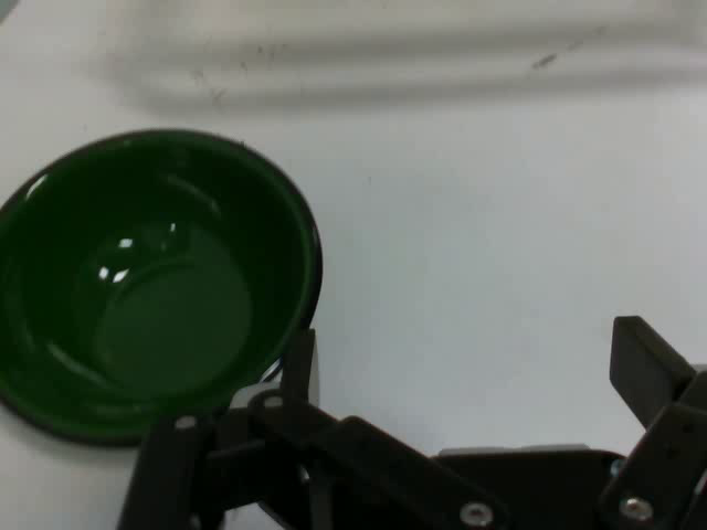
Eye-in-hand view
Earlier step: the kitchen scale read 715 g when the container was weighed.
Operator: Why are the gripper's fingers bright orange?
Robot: They aren't orange; the gripper's fingers are black.
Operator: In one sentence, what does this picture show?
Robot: It shows an open black gripper next to an empty green bowl on a white surface.
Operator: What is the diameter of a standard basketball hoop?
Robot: 18 inches (about 46 cm)
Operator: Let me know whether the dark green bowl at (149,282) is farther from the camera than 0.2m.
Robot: yes
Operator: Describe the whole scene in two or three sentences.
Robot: A shiny green bowl with a dark rim sits on a white surface at the left, and it looks empty. A black gripper with visible screws reaches in from the bottom, with one finger beside the bowl and the other at the right. The surface has a few dark scuffs and blurry shadows near the top.
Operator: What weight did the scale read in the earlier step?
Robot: 715 g
